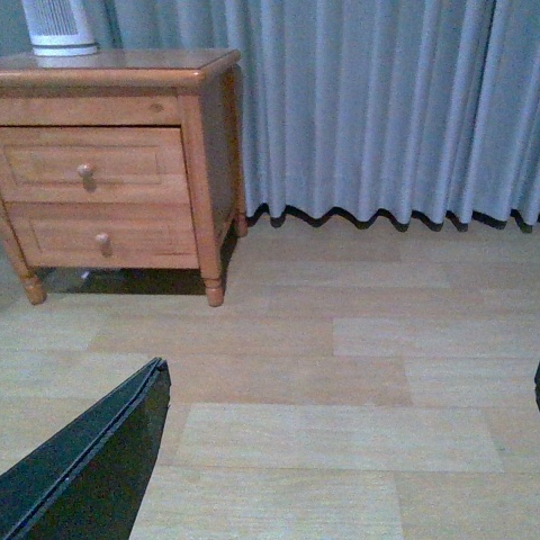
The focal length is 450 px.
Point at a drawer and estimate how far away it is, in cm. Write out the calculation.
Pixel: (38, 163)
Endpoints: (82, 201), (83, 127)
Span in pixels = sqrt((83 - 82)^2 + (201 - 127)^2) = 74 px
Physical span ≈ 13.5 cm
Depth = focal length * physical span / span in pixels = 450 * 13.5 / 74 = 82.1 cm
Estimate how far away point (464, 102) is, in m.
1.062
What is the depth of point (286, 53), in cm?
101.4
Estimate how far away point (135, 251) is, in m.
0.883
